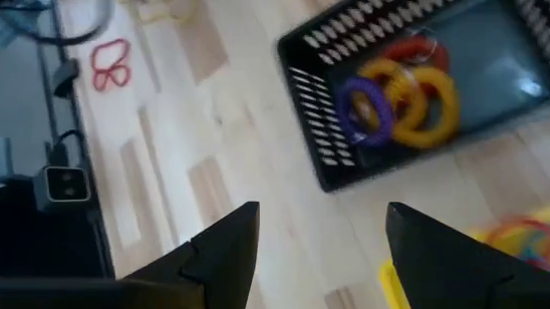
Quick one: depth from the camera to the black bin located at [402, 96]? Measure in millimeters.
around 206 millimeters
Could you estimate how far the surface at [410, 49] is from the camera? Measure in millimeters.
around 219 millimeters
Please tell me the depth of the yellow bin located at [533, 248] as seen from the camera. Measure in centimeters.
around 17.6 centimeters
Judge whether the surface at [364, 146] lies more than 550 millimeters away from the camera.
no
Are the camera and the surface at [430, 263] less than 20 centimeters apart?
yes
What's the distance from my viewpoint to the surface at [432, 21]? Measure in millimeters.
around 222 millimeters
